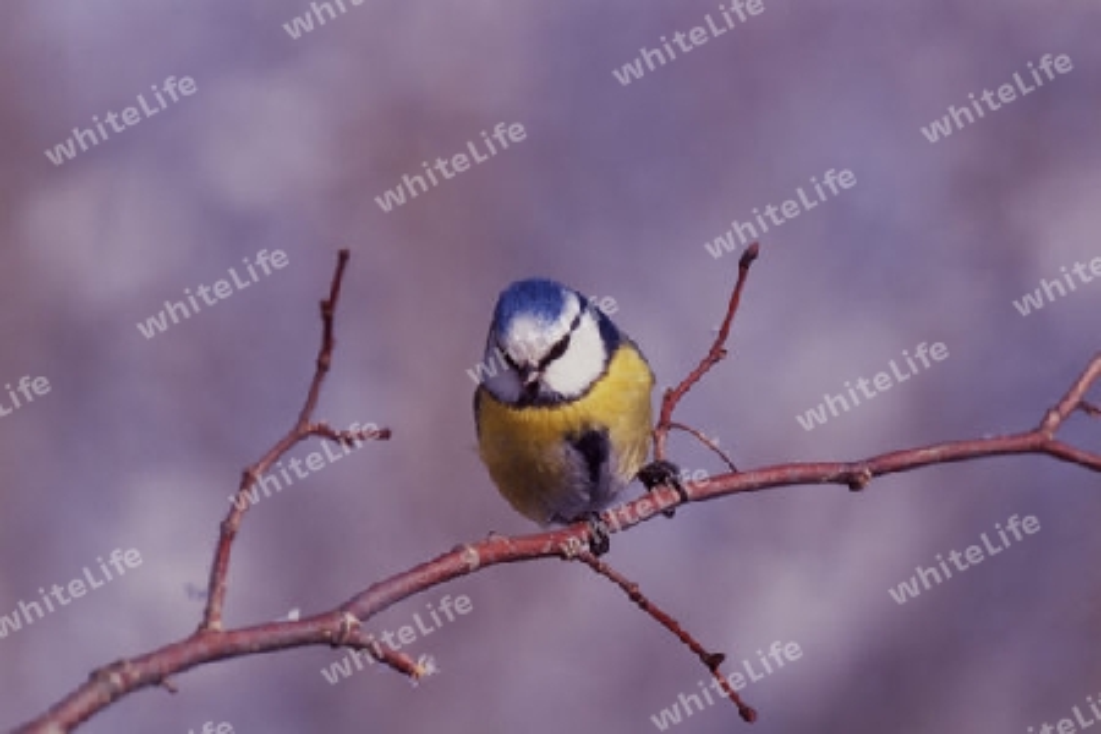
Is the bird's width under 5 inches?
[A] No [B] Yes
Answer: B
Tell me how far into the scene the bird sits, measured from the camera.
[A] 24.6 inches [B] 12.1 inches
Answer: A
